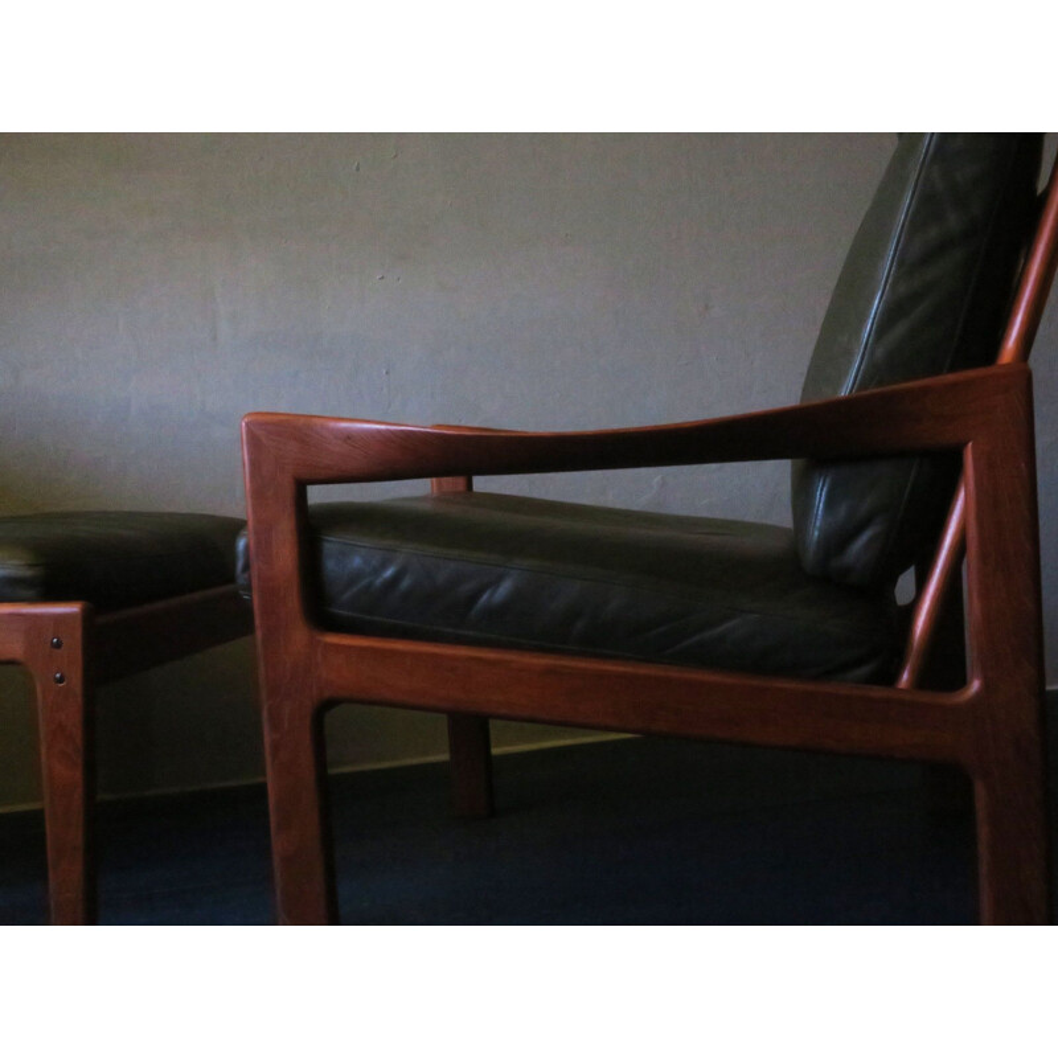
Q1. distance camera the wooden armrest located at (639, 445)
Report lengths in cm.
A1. 130 cm

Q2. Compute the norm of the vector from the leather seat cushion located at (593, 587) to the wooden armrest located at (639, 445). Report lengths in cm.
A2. 13 cm

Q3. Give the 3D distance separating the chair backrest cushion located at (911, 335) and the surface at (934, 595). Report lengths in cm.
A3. 21 cm

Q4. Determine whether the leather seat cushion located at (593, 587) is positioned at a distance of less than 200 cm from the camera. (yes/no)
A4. Yes

